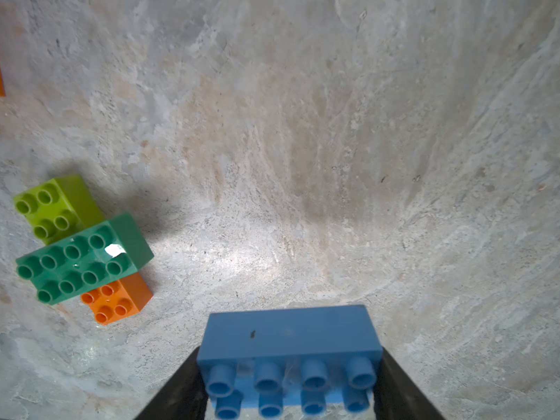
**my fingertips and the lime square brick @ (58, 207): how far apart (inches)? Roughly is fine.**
Measured at the fingertips, my distance to the lime square brick @ (58, 207) is 6in.

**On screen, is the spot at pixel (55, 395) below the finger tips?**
Yes.

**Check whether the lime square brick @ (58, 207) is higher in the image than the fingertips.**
Yes.

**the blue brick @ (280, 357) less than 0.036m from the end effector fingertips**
Yes.

